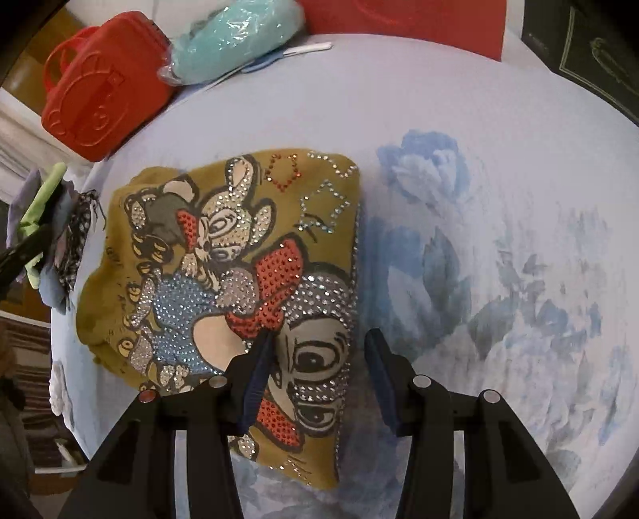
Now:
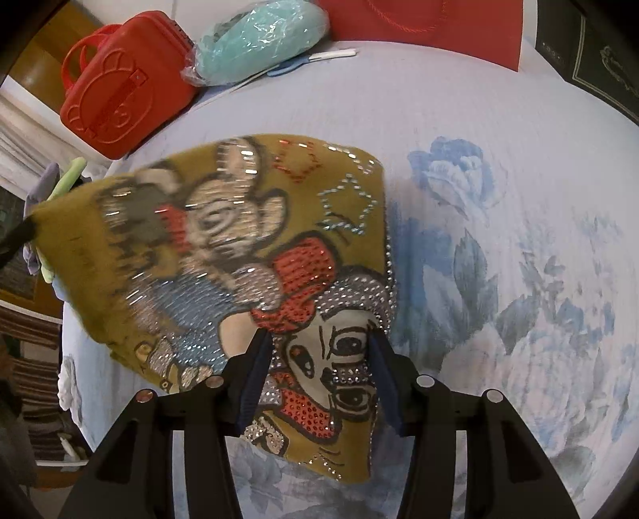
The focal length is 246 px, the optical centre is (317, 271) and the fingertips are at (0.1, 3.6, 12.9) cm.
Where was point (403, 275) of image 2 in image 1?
[368, 278]
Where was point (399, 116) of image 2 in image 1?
[371, 110]
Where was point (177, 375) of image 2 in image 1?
[156, 373]
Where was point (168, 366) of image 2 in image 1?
[148, 364]
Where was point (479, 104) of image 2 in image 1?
[456, 96]
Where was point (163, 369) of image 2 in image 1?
[143, 366]
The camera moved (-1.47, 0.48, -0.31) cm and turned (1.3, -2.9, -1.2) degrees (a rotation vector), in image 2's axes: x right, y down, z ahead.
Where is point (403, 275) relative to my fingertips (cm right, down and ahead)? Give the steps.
In image 1: (368, 278)
Lens distortion: too large to triangulate
Depth by eye ≈ 13.6 cm
Right of the camera ≈ 4.9 cm
Down from the camera ≈ 0.3 cm
Offset = (right, down, depth) - fingertips = (4.9, 0.3, 13.6) - (0.1, 3.6, 12.9) = (4.8, -3.3, 0.7) cm
Would the fingertips close on that exact spot? no
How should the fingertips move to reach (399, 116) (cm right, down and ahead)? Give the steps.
In image 1: (371, 110)
Lens distortion: too large to triangulate
Depth by eye ≈ 16.9 cm
Right of the camera ≈ 6.9 cm
Down from the camera ≈ -13.1 cm
Offset = (right, down, depth) - fingertips = (6.9, -13.1, 16.9) - (0.1, 3.6, 12.9) = (6.8, -16.7, 4.0) cm
Would the fingertips close on that exact spot? no
